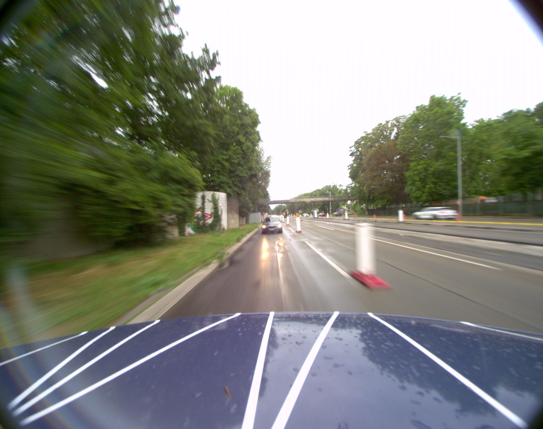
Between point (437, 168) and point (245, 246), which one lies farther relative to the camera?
point (437, 168)

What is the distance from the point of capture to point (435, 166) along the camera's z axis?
2872 centimetres

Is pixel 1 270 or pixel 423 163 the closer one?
pixel 1 270

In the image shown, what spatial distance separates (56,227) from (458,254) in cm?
1377

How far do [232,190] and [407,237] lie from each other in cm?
1729

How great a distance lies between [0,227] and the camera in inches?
126

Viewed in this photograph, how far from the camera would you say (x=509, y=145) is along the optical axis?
20415mm

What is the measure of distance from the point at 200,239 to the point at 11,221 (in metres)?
9.50

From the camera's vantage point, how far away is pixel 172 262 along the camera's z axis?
5.94 meters

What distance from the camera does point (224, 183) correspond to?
72.6 feet

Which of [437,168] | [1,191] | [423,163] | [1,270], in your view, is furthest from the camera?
[423,163]

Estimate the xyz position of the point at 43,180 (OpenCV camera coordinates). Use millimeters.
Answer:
(-3284, -514, 2727)

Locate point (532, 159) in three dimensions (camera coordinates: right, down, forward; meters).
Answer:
(25.39, -5.60, 18.62)

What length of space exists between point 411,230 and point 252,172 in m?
17.0

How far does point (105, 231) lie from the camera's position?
21.6 ft

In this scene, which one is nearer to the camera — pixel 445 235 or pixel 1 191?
pixel 1 191

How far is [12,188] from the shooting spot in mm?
2135

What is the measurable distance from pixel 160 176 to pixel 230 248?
14.0ft

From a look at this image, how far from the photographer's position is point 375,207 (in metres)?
50.5

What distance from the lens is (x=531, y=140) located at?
1950 centimetres

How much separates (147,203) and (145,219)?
71 cm

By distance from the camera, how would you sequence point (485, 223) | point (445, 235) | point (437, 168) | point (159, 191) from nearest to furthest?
point (159, 191)
point (445, 235)
point (485, 223)
point (437, 168)

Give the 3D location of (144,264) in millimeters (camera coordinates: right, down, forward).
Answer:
(-4156, 1555, 6200)
